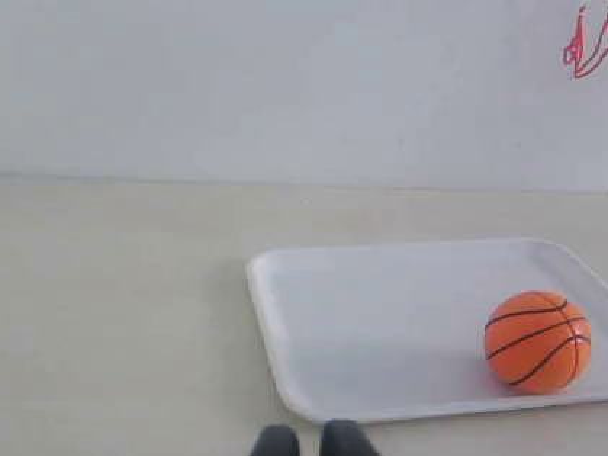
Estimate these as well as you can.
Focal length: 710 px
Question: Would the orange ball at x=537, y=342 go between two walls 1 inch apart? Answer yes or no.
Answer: No

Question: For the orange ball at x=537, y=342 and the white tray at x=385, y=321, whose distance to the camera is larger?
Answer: The white tray

